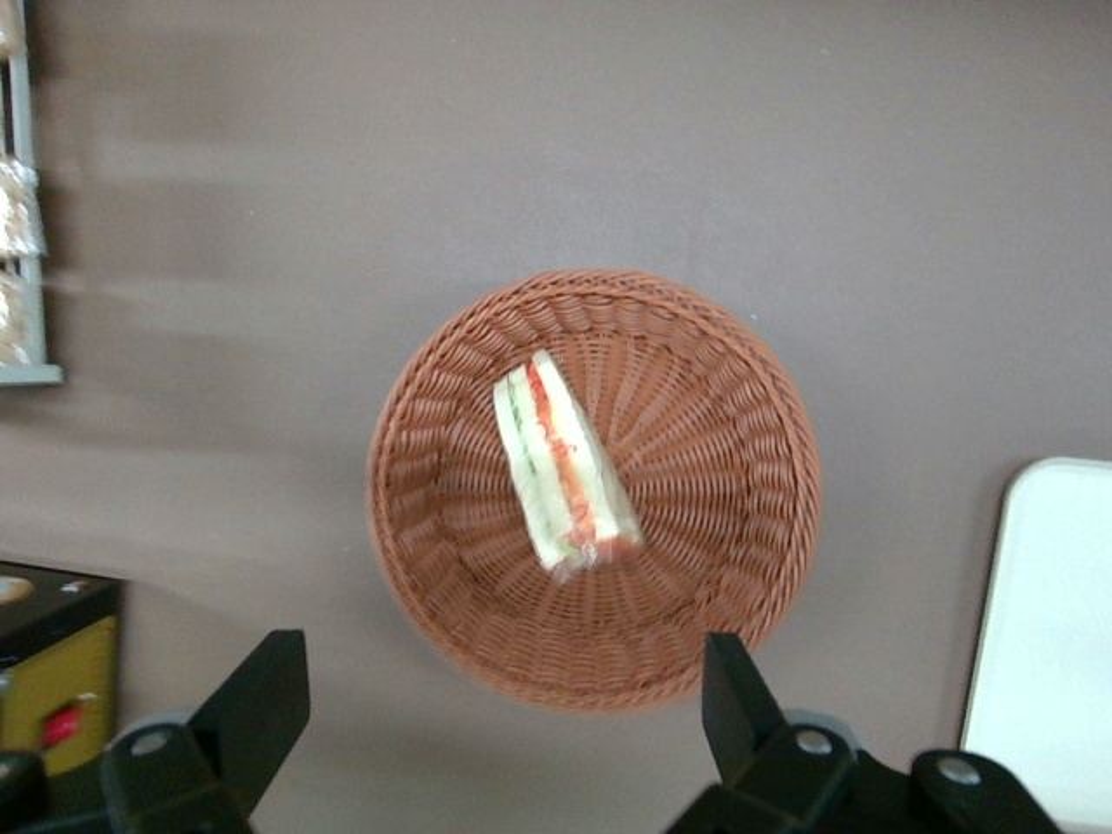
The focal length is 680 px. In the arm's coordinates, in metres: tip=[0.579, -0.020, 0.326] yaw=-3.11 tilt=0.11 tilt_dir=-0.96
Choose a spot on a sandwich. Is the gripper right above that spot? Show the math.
Sandwich: pixel (560, 466)
Going straight down, the gripper lands at: (561, 493)
Error right in the image ≈ -0.001 m
Error up in the image ≈ 0.013 m
Image right, in the arm's axes = (cos(yaw), sin(yaw)) = (cos(-3.11), sin(-3.11)) = (-1.000, -0.032)
Image up, in the arm's axes = (-sin(yaw), cos(yaw)) = (0.032, -1.000)
Move = error right × image right + error up × image up = -0.001 × (-1.000, -0.032) + 0.013 × (0.032, -1.000) = (0.001, -0.013) m
Goal = tip + move = (0.579, -0.020) + (0.001, -0.013) = (0.580, -0.033) m
Distance to move = √(0.001² + (-0.013)²) = 0.013 m
Lined up (within 0.02 m)? 0.013 < 0.02, so yes
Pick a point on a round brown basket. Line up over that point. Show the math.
Round brown basket: pixel (721, 496)
Going straight down, the gripper lands at: (561, 493)
Error right in the image ≈ 0.107 m
Error up in the image ≈ -0.020 m
Image right, in the arm's axes = (cos(yaw), sin(yaw)) = (cos(-3.11), sin(-3.11)) = (-1.000, -0.032)
Image up, in the arm's axes = (-sin(yaw), cos(yaw)) = (0.032, -1.000)
Move = error right × image right + error up × image up = 0.107 × (-1.000, -0.032) + (-0.020) × (0.032, -1.000) = (-0.108, 0.017) m
Goal = tip + move = (0.579, -0.020) + (-0.108, 0.017) = (0.471, -0.003) m
Distance to move = √((-0.108)² + 0.017²) = 0.109 m
Already lined up (within 0.02 m)? 0.109 ≥ 0.02, so no
